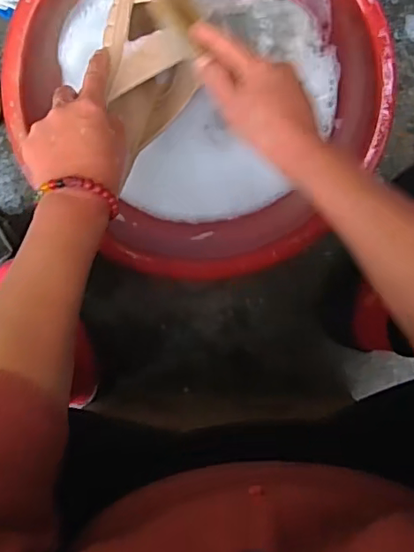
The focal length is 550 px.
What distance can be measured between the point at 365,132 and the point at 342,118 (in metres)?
0.048

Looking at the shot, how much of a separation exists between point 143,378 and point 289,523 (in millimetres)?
417

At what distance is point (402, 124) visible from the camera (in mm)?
615

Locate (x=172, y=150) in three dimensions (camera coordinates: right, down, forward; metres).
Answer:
(-0.039, -0.144, 0.593)

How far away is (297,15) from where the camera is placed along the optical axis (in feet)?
1.813

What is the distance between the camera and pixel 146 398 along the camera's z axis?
0.680 m

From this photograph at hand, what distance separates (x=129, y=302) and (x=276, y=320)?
0.173m

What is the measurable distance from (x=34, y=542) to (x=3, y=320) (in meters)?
0.120

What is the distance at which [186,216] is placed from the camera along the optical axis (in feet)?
2.033

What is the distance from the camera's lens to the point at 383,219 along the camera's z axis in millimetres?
354

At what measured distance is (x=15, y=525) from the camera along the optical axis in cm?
30.2

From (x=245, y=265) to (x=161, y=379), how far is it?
0.211m

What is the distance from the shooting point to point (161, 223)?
23.54 inches

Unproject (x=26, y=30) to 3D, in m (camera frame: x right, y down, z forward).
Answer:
(-0.173, -0.237, 0.483)

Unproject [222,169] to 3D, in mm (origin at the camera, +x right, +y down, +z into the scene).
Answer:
(16, -123, 597)

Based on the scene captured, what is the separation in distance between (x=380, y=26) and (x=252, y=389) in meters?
0.424

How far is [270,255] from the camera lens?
1.765 feet

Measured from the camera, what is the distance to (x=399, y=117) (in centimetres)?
61.4
